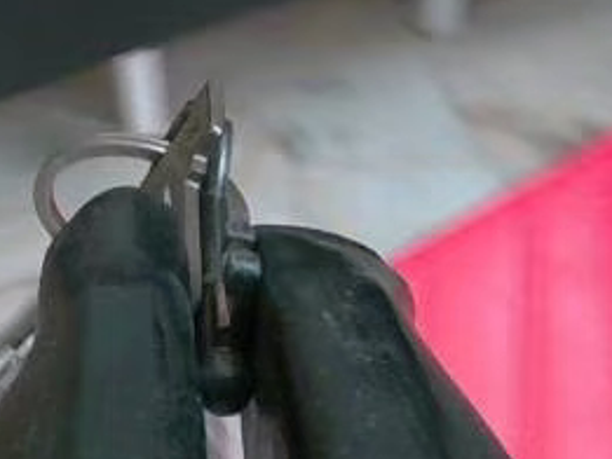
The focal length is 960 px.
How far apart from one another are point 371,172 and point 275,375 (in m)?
1.00

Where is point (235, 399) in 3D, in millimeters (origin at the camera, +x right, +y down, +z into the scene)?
(-6, 15, 84)

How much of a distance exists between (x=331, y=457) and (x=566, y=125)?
1.10 m

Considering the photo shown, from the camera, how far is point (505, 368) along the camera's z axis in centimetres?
42.2

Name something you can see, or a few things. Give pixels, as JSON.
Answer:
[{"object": "small metal key", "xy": [198, 162]}, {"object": "silver ring", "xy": [80, 172]}]

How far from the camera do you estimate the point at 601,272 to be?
45.3cm

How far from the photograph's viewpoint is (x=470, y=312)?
44.0cm

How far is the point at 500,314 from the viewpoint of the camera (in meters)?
0.44

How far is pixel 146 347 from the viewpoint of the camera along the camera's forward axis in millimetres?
69

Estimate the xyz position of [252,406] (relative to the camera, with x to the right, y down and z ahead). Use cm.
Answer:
(-0.5, 1.5, 8.3)

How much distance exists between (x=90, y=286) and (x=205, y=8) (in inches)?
32.85

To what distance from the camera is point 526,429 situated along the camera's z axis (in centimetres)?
40.4

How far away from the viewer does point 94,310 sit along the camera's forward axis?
0.235 feet

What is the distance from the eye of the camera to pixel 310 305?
7.7cm
